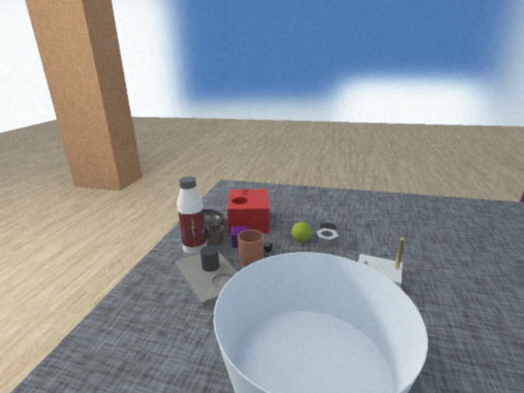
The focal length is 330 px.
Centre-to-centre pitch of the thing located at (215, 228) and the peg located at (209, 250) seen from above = 10.3 cm
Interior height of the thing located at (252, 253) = 5.1 cm
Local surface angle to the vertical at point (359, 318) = 10°
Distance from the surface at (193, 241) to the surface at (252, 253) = 12.1 cm
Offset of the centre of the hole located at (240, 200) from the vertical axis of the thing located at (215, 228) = 8.4 cm
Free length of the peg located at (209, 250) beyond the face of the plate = 3.4 cm
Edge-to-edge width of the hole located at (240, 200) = 3.7 cm
